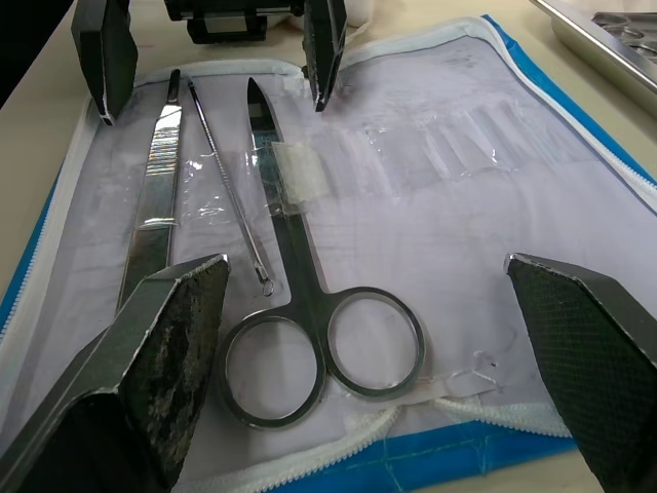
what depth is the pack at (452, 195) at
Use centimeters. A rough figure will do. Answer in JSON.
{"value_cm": 12}
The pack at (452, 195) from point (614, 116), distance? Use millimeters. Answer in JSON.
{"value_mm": 80}
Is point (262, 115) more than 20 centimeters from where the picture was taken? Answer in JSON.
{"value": false}
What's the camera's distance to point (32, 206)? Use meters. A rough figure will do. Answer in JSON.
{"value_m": 0.12}
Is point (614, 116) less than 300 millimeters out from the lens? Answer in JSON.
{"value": true}
